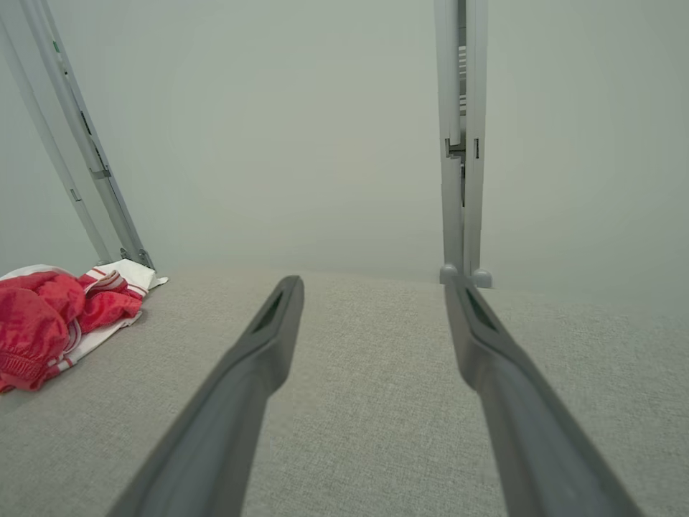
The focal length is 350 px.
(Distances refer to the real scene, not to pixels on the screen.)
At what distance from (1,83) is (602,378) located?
1264mm

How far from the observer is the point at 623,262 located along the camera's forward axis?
0.587 meters

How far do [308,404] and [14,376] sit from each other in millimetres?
316

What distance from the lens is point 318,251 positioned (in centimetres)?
88.2

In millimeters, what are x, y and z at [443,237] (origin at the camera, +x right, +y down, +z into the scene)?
(206, -44, 727)

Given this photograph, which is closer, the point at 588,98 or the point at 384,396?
the point at 384,396

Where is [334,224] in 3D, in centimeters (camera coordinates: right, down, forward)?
(-2.1, -7.9, 82.6)

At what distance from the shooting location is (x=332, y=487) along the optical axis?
23.2 cm

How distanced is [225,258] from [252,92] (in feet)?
1.517

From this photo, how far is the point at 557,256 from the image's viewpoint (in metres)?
0.634

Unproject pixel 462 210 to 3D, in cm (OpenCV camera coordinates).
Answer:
(23.3, -9.5, 68.6)

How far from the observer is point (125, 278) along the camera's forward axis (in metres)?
0.534

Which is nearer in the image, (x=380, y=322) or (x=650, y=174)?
(x=380, y=322)

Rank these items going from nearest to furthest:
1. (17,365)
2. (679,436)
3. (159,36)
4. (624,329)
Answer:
(679,436), (624,329), (17,365), (159,36)

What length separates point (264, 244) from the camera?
3.110 feet

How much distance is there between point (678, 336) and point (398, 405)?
26.9 cm

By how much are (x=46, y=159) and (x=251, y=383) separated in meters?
1.167

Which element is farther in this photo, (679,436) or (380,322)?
(380,322)

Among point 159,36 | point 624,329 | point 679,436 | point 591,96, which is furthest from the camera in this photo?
point 159,36

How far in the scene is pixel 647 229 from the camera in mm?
549

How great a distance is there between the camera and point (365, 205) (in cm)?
77.0

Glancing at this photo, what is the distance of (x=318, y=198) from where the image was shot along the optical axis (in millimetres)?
815

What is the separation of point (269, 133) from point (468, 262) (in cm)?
51.6
